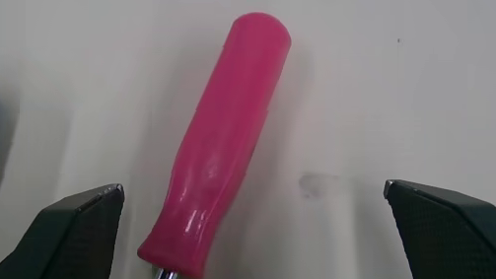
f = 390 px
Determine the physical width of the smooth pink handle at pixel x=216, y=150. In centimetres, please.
2.0 centimeters

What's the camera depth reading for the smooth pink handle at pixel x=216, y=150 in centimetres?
11.3 centimeters

